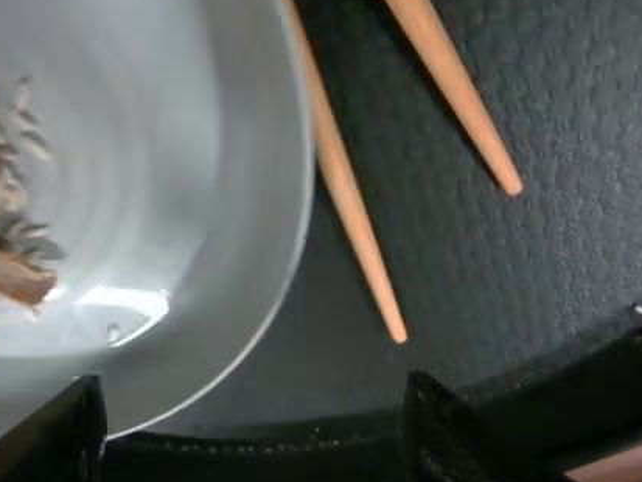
The approach-axis offset between the TCP and the pale grey-green round plate at pixel (195, 112) is 43 millimetres.
In the plane normal to the approach direction, the tool must move to align with the big round black tray at pixel (582, 188) by 83 millimetres to the right and 24 millimetres up.
For the arm to point straight at the pale grey-green round plate at pixel (195, 112), its up/down shift in the gripper's own frame is 44 millimetres up.
Measured left/right from the fingertips, the pale grey-green round plate at pixel (195, 112) sits 13 millimetres to the left.
